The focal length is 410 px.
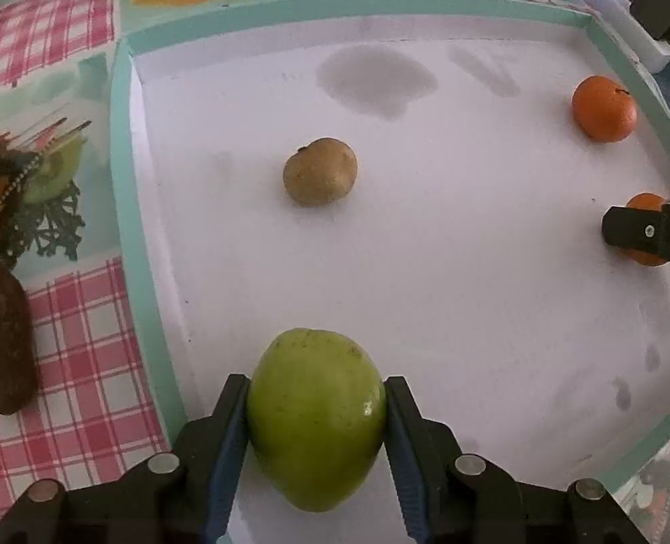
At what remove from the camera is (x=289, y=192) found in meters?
0.147

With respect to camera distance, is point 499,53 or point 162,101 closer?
point 162,101

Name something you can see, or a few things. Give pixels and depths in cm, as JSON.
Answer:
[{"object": "white tray", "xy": [472, 289], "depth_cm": 15.2}, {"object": "checked tablecloth", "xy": [63, 27], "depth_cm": 17.0}, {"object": "green pear", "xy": [316, 420], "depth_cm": 9.3}]

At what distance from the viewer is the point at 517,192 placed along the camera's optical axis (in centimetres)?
17.1

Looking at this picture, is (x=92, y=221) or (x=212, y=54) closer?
(x=92, y=221)

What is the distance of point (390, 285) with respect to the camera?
0.148 meters

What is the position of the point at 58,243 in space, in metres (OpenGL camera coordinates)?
(-0.110, 0.012, -0.137)

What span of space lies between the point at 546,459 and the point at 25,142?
10.55 inches

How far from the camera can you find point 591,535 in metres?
0.052

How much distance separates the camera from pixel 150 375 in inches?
3.87

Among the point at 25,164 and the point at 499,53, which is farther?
the point at 499,53

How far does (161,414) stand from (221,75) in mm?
148

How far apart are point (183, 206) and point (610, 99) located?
0.218 metres

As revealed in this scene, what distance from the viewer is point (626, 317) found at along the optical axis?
0.161m

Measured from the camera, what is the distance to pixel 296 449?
93 mm

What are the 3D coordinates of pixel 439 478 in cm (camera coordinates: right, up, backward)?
(2.1, -4.0, -7.2)

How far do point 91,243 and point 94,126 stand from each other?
2.39 inches

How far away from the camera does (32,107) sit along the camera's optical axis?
6.03 inches
